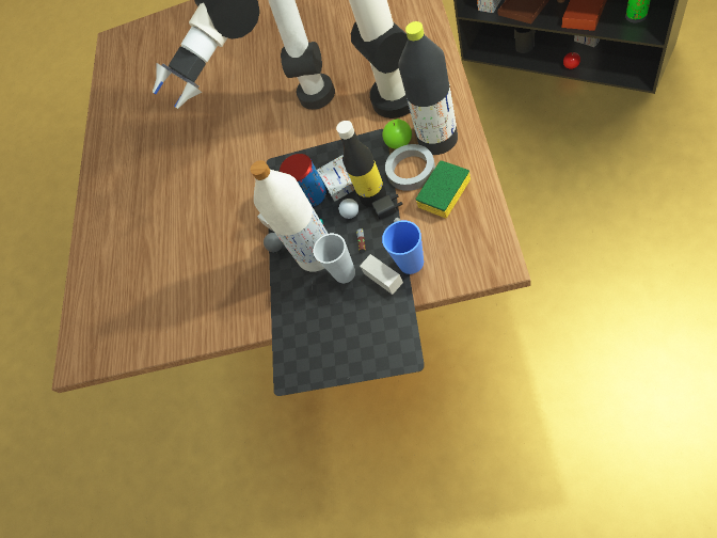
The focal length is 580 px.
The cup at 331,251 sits 3.8 feet from the camera.
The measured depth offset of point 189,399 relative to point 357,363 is 3.4 feet.
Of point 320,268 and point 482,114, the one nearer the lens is point 320,268.
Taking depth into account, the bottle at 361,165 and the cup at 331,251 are 0.6 feet apart.
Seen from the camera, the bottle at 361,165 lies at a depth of 3.8 feet.
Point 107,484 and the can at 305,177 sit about 5.0 feet from each other.
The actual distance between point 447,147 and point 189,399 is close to 4.7 feet.
